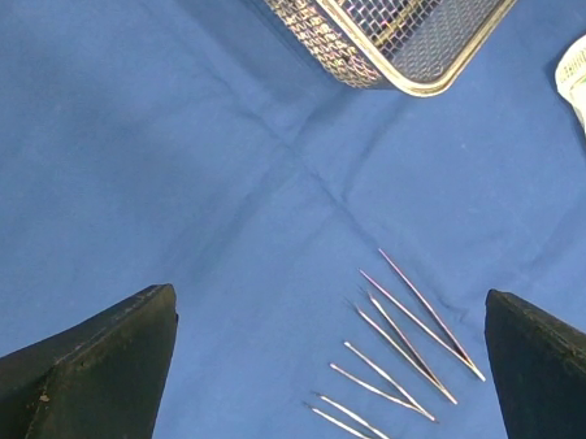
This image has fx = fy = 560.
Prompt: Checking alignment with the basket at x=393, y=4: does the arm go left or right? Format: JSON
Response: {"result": "right"}

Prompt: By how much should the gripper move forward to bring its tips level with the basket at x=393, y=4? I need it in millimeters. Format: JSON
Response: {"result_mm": 228}

